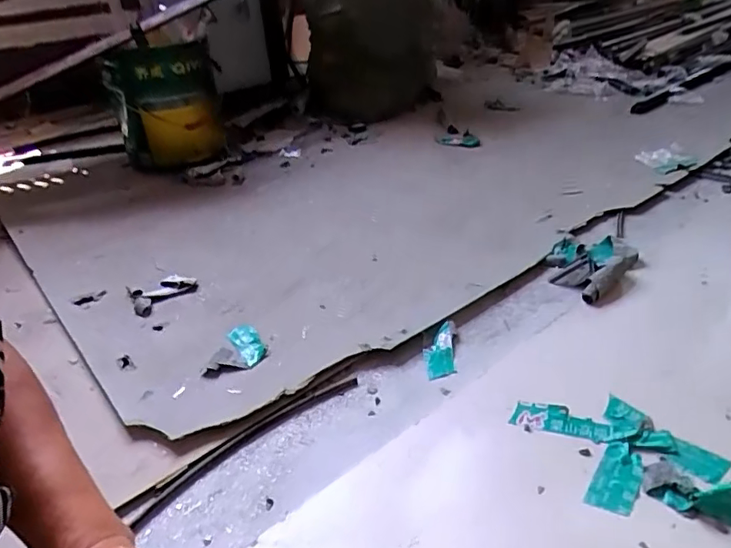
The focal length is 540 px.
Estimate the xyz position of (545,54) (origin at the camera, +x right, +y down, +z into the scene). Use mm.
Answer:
(744, -906, 2231)

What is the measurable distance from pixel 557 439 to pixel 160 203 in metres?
1.114

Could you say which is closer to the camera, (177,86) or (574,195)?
(574,195)

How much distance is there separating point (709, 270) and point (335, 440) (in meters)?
0.665

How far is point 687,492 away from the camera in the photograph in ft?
1.734

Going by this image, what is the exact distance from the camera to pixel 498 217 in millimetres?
1074

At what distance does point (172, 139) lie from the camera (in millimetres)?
1450

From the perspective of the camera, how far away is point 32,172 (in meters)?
1.590

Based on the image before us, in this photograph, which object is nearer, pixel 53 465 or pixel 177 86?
pixel 53 465

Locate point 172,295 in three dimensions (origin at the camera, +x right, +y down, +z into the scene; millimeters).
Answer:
(-330, 38, 926)

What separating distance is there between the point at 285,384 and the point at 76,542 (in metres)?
0.400

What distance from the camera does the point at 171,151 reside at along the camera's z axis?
1.463m

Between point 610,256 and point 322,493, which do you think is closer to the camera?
point 322,493

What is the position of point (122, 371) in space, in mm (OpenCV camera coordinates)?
(-338, 136, 754)

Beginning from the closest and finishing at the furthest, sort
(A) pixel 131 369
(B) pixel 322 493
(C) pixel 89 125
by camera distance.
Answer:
(B) pixel 322 493 < (A) pixel 131 369 < (C) pixel 89 125

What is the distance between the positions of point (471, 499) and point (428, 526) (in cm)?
5.3

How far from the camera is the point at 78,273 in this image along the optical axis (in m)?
1.018

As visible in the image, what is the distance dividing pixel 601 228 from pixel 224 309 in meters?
0.713

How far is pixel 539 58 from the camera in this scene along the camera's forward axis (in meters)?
2.264

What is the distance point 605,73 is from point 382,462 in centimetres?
198.8

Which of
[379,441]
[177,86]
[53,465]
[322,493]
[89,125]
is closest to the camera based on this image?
[53,465]

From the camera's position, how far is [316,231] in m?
1.168

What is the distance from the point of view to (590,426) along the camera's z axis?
2.019 feet
